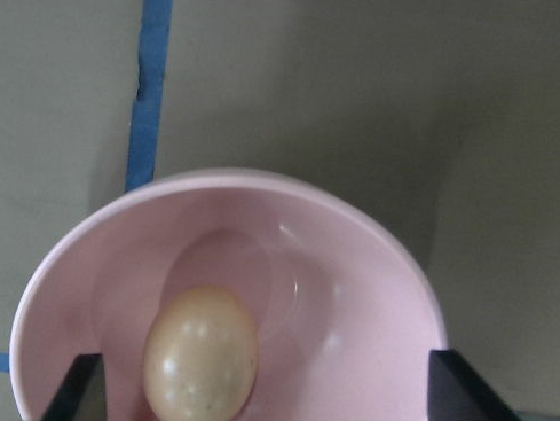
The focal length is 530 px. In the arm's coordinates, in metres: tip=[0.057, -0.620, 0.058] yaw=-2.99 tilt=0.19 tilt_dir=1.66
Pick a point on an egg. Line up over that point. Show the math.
Egg: pixel (200, 359)
Going straight down, the gripper lands at: (253, 280)
Gap right in the image ≈ -0.020 m
Gap up in the image ≈ -0.019 m
Image right, in the arm's axes = (cos(yaw), sin(yaw)) = (cos(-2.99), sin(-2.99)) = (-0.989, -0.151)
Image up, in the arm's axes = (-sin(yaw), cos(yaw)) = (0.151, -0.989)
Move = gap right * image right + gap up * image up = -0.020 * (-0.989, -0.151) + (-0.019) * (0.151, -0.989) = (0.017, 0.022) m
New position = tip + move = (0.057, -0.620) + (0.017, 0.022) = (0.074, -0.598) m
Length of the move = sqrt(0.017^2 + 0.022^2) = 0.028 m
Lined up before moving (within 0.02 m)? 0.028 >= 0.02, so no
